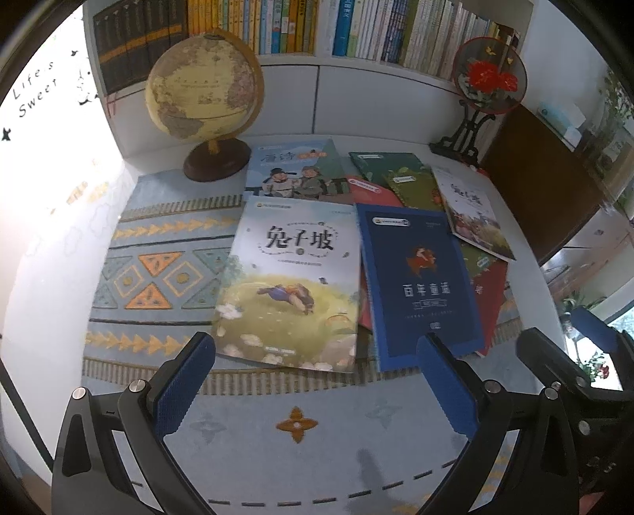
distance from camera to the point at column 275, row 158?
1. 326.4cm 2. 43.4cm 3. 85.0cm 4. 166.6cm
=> 2.
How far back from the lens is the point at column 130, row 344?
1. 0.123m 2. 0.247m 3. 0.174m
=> 2.
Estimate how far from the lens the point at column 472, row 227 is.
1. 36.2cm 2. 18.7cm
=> 1.
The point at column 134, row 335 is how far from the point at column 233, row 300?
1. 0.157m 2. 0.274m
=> 1.
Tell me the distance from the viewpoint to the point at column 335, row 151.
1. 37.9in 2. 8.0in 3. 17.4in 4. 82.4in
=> 3.
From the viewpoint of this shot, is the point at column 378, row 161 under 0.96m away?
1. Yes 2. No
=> 1.
